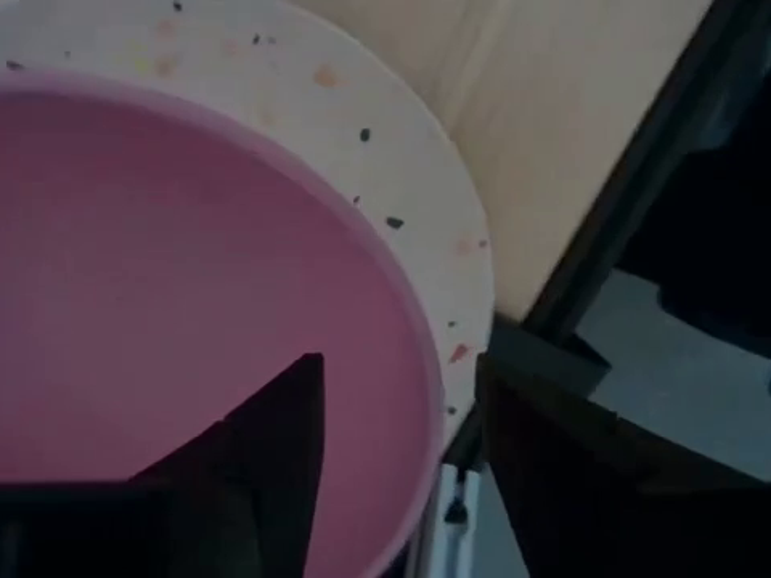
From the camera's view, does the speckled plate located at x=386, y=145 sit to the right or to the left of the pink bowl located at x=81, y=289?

right

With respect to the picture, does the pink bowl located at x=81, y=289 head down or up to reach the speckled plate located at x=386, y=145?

up

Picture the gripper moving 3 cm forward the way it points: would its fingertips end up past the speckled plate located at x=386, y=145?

nope

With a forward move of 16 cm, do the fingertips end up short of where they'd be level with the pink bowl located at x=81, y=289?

nope

